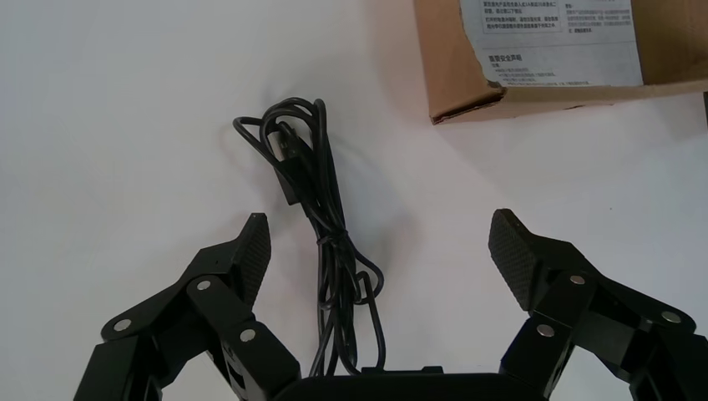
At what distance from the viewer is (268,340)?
8.0 cm

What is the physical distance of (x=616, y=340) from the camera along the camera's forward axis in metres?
0.096

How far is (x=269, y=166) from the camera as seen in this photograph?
0.561 ft

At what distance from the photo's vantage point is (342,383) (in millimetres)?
67

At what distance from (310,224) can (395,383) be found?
11.9 cm

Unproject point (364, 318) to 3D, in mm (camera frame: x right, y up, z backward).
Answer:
(4, -59, -189)

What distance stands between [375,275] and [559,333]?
0.117 m

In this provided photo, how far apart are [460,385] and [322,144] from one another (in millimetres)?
123

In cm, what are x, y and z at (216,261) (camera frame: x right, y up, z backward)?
(-4.3, -1.8, -11.2)

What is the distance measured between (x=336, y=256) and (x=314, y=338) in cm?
4.6

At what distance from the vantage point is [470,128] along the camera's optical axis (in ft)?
0.680

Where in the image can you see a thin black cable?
(321,200)

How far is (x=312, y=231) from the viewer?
18.0 cm

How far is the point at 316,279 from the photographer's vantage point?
0.181m

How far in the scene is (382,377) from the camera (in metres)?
0.068
